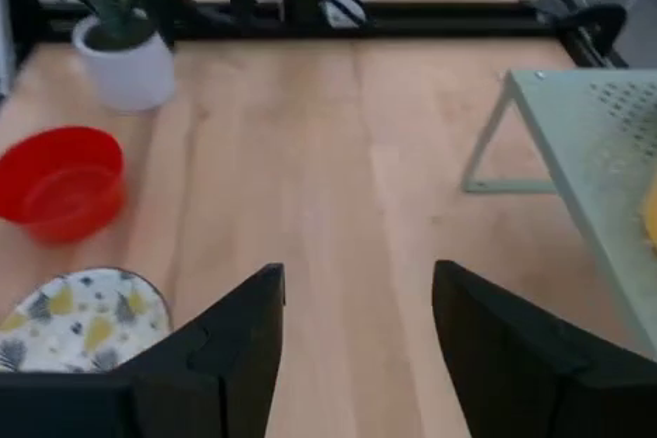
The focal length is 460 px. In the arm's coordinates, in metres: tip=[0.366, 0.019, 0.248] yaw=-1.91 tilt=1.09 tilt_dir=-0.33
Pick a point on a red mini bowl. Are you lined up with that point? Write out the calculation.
Red mini bowl: at (54, 187)
Where the gripper would land, going straight down: below the image
Gap right in the image ≈ -0.267 m
Gap up in the image ≈ 0.247 m
Image right, in the arm's axes = (cos(yaw), sin(yaw)) = (cos(-1.91), sin(-1.91)) = (-0.333, -0.943)
Image up, in the arm's axes = (-sin(yaw), cos(yaw)) = (0.943, -0.333)
Move = gap right · image right + gap up · image up = -0.267 · (-0.333, -0.943) + 0.247 · (0.943, -0.333) = (0.322, 0.170) m
New position = tip + move = (0.366, 0.019) + (0.322, 0.170) = (0.688, 0.189) m
Length of the move = √(0.322² + 0.170²) = 0.364 m
Lined up (within 0.02 m)? 0.364 ≥ 0.02, so no
